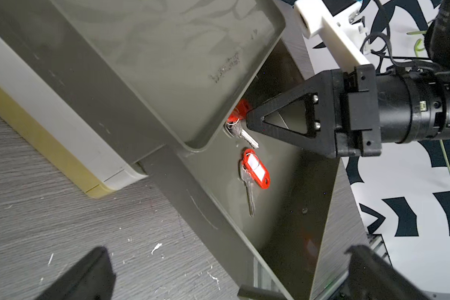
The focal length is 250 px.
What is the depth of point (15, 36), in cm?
14.9
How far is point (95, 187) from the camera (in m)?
0.253
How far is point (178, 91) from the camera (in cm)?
15.7
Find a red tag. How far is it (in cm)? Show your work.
Pixel: (255, 167)
Edges: (243, 150), (268, 186)
Span in pixels = sqrt((268 - 243)**2 + (186 - 150)**2) = 44 px
Real span ~ 4.8 cm
Depth = focal length * real span / span in pixels = 250 * 4.8 / 44 = 27.3 cm
